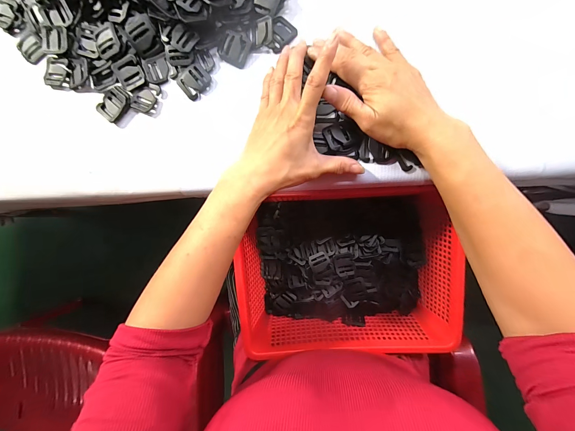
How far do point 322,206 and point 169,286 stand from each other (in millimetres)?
237

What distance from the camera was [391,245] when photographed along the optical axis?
39.6cm

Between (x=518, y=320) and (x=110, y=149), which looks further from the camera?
(x=110, y=149)

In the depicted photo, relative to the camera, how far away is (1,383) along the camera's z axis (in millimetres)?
731

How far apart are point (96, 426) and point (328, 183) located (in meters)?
0.282

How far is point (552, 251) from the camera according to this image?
0.213 meters

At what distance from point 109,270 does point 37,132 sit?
695 millimetres

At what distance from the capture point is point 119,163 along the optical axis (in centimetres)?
101.5

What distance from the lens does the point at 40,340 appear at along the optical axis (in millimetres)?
716

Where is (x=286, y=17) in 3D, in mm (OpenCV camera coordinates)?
(-1, -224, 295)

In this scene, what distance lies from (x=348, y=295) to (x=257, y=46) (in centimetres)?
35.9

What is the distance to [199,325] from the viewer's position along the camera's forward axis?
27.6 centimetres

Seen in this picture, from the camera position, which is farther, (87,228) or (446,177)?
(87,228)

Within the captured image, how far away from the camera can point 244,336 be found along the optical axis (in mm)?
354

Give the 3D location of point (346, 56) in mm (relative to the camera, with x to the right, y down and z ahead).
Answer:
(60, -159, 261)

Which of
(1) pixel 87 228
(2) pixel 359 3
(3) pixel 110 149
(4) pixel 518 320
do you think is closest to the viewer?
(4) pixel 518 320

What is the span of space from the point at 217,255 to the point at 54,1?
13.95 inches

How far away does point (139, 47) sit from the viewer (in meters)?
0.298

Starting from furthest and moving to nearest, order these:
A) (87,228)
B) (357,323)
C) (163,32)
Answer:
(87,228), (357,323), (163,32)

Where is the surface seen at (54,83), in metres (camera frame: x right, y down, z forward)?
(-0.277, -0.157, 0.311)

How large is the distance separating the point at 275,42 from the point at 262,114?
9.1 centimetres

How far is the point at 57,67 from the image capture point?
1.022 feet
